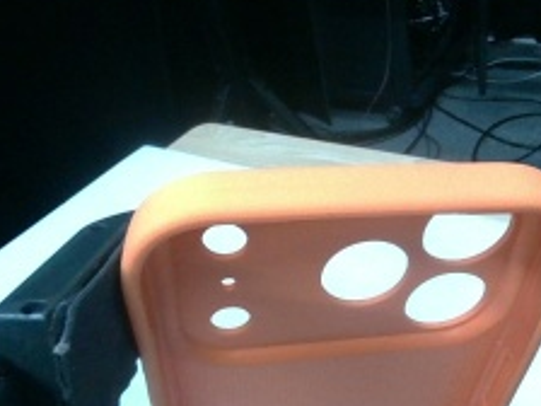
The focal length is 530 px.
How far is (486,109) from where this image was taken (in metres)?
1.753

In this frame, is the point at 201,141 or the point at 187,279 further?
the point at 201,141

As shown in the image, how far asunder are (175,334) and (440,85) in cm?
194.0

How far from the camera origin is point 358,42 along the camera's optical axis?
1.604 m

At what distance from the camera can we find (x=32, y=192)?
1.156m

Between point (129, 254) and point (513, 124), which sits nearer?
point (129, 254)

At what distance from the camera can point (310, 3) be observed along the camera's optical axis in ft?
4.605

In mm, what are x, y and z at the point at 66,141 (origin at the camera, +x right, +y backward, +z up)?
(-460, -1213, 139)

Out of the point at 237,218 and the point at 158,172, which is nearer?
the point at 237,218

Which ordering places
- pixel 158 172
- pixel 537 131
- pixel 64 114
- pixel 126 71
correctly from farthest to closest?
pixel 537 131
pixel 126 71
pixel 64 114
pixel 158 172

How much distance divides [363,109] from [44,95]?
103.7cm

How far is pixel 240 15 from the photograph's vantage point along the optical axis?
1.539 meters

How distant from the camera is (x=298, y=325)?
0.298ft

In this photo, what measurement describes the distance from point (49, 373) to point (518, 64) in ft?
7.161

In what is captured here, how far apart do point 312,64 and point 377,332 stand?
1.508 meters

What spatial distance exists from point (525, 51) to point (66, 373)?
2.275 meters

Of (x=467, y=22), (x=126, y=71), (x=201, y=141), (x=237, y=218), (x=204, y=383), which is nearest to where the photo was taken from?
(x=237, y=218)

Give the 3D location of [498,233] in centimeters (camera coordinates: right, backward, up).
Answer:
(17.8, -39.9, -2.3)

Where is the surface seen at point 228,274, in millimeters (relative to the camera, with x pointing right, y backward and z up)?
(-7, -84, -11)

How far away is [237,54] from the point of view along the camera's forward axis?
1.572 metres

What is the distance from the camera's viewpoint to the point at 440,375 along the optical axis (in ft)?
0.326

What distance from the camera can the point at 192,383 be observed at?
0.096 m
